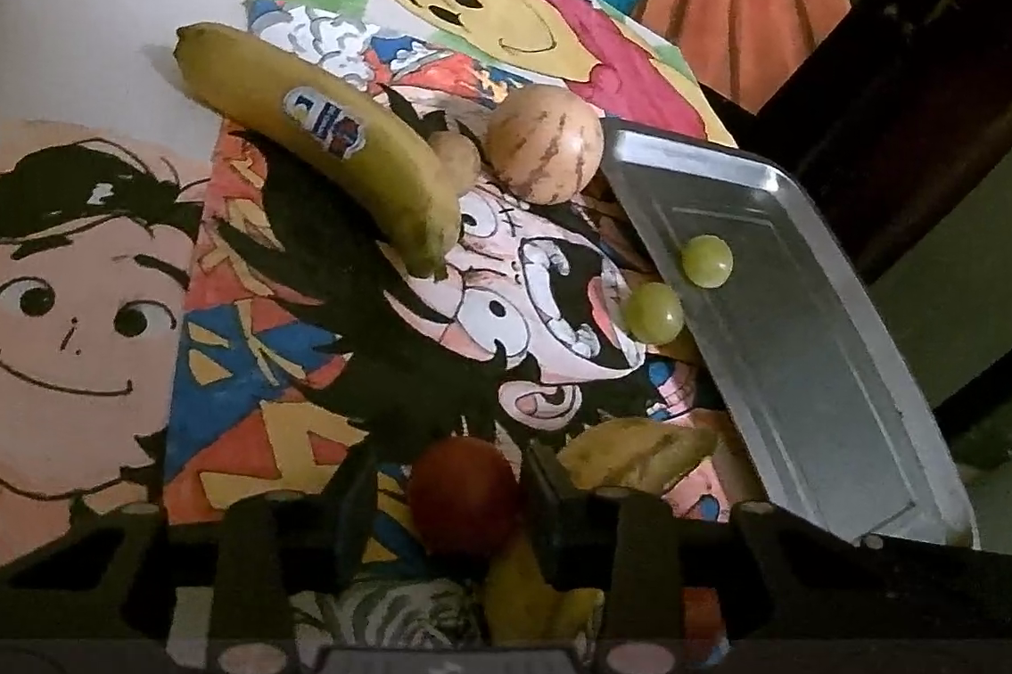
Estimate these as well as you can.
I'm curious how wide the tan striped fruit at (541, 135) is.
I'd say 2.0 in.

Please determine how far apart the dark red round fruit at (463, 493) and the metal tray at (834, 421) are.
Just about 9.8 in.

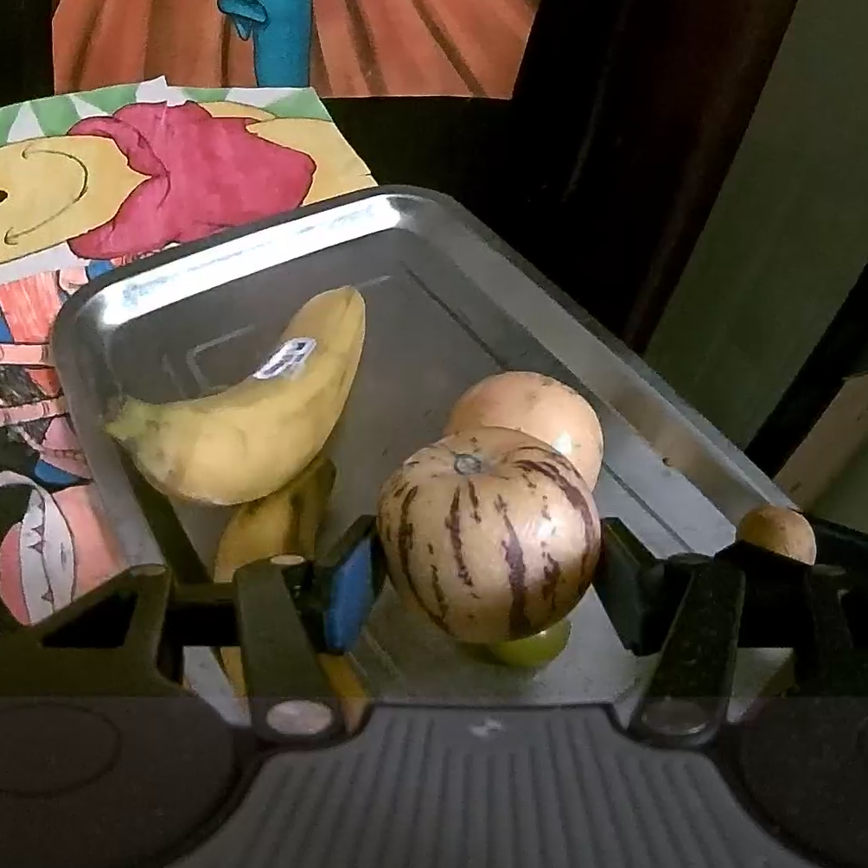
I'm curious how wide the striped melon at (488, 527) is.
I'd say 1.7 in.

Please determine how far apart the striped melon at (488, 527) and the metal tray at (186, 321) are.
Just about 7.5 in.

